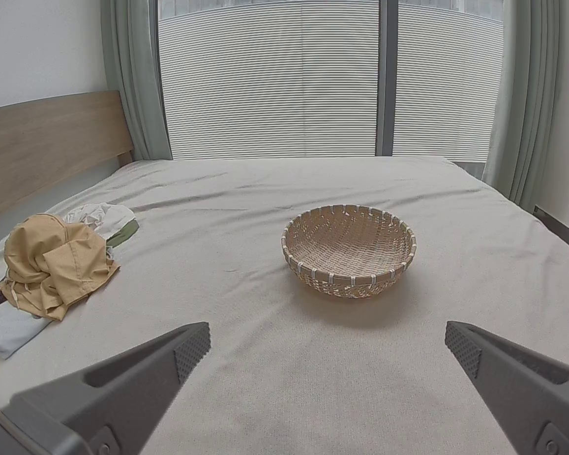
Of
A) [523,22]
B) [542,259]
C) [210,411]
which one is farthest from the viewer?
[523,22]

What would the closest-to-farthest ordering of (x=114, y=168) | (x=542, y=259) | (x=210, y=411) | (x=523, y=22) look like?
(x=210, y=411), (x=542, y=259), (x=523, y=22), (x=114, y=168)

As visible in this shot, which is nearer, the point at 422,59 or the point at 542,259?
the point at 542,259

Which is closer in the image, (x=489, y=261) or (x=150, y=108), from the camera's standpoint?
(x=489, y=261)

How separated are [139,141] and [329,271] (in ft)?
5.008

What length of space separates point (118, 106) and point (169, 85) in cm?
35.1

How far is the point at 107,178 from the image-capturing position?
4.202ft

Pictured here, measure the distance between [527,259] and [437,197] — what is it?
1.360ft

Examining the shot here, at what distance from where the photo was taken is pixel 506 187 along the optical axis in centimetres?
121.0

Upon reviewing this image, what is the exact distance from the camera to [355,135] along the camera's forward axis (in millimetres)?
1462

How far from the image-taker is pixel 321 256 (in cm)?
59.1

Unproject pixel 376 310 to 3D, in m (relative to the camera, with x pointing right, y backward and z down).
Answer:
(0.160, -0.427, 0.151)

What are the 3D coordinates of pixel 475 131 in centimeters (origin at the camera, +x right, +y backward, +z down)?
(114.8, -120.4, -56.8)

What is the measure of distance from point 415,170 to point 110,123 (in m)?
1.727

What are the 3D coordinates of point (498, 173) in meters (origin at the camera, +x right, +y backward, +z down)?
(1.296, -1.188, -0.302)

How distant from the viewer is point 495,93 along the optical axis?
3.482 feet

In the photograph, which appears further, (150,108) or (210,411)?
(150,108)

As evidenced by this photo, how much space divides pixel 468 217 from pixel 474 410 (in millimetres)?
608

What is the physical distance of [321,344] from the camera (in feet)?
1.267

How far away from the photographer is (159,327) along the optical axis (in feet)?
1.470

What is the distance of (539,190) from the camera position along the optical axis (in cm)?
113.6

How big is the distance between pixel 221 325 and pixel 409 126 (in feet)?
4.597

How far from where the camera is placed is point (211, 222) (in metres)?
0.785
